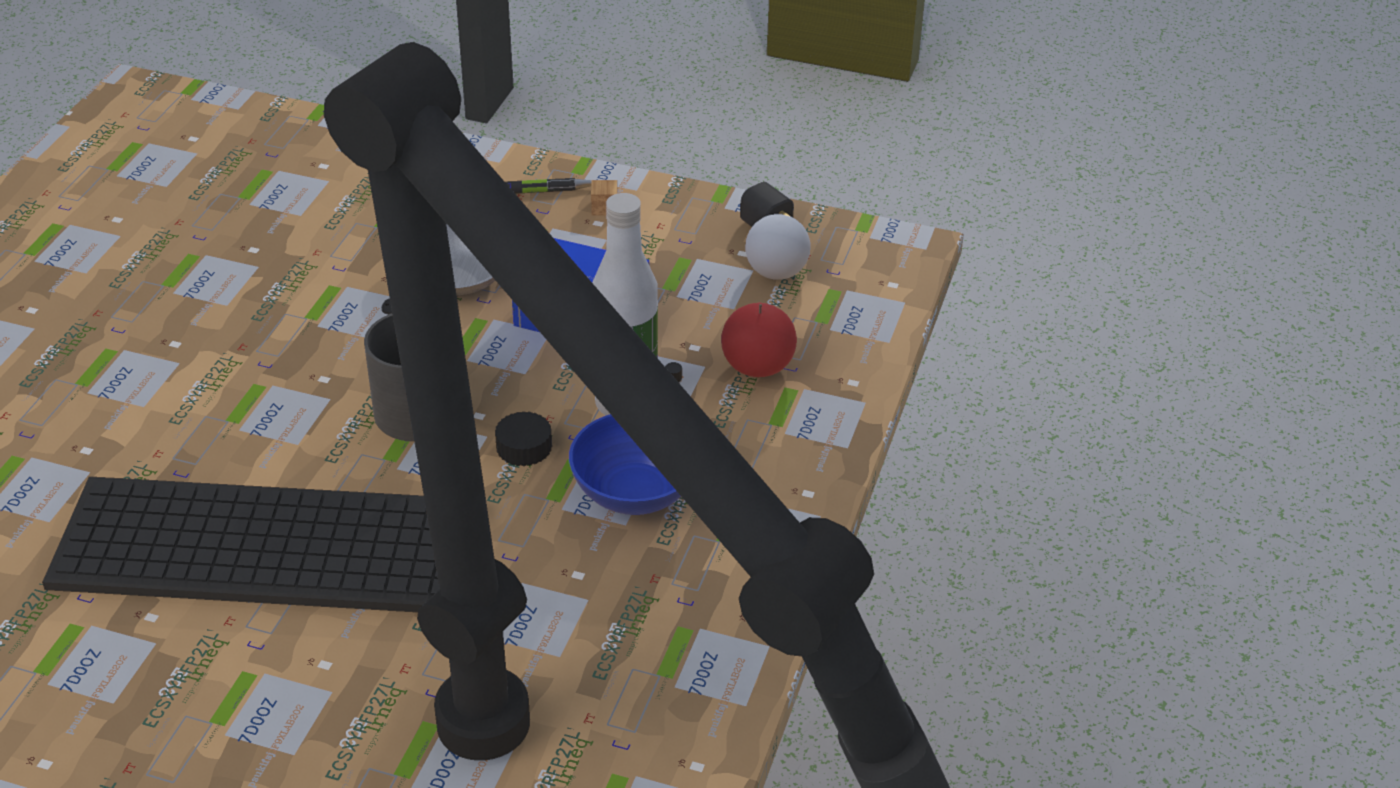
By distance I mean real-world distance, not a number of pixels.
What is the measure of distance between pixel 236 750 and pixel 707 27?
2311 mm

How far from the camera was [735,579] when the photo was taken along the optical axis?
5.431 feet

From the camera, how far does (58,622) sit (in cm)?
160.8

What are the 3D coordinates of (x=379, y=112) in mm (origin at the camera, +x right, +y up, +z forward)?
(-188, 165, 1120)

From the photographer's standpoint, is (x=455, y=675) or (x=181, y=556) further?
(x=181, y=556)

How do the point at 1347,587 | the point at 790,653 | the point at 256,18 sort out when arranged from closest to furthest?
the point at 790,653 < the point at 1347,587 < the point at 256,18

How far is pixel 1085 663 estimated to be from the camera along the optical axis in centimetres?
242.4

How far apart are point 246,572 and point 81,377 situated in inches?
13.45

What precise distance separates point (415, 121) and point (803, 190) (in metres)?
2.085

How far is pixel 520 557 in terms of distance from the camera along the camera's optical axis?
5.484 feet

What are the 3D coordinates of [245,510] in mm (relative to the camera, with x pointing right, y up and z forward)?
(-401, -103, 1686)

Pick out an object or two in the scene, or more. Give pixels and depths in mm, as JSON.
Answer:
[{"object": "cap", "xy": [523, 438], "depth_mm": 1755}, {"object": "keyboard", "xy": [247, 545], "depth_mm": 1654}]

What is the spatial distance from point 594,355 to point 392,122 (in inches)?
7.14

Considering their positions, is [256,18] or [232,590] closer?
[232,590]

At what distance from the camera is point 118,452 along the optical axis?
176.4 cm

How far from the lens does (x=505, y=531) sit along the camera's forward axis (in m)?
1.695

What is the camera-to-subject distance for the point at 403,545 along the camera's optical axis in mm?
1657

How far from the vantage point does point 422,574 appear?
163.2 centimetres
